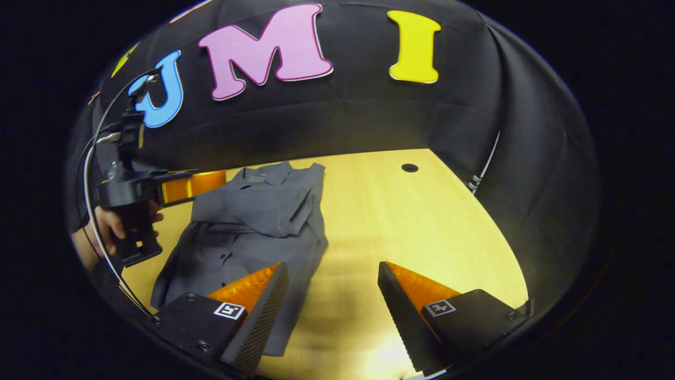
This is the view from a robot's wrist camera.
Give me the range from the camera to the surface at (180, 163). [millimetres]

Approx. 563 millimetres

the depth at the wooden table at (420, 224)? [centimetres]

Approx. 34.9 centimetres

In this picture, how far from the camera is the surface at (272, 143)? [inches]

Approx. 22.5 inches

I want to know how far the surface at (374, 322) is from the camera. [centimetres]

Approx. 19.2 centimetres

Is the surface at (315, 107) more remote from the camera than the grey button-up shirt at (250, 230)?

Yes

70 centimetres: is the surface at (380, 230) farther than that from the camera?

No

